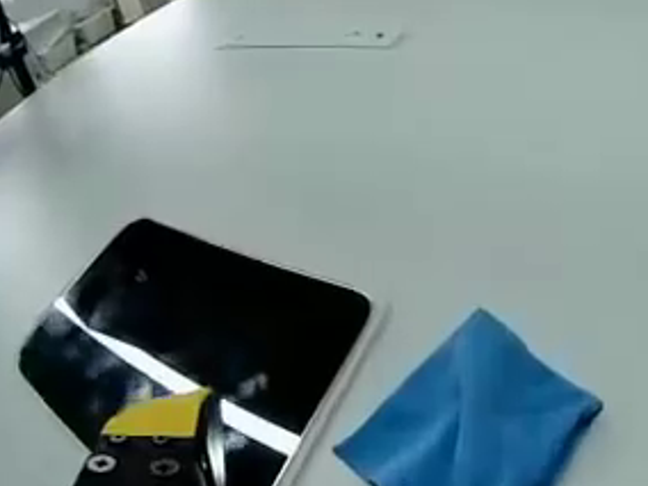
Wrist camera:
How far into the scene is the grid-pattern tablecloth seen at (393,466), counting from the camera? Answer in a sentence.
I don't see a grid-pattern tablecloth.
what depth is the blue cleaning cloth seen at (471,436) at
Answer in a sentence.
The depth is 167 mm.
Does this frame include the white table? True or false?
true
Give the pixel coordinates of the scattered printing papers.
I can't see the scattered printing papers here.
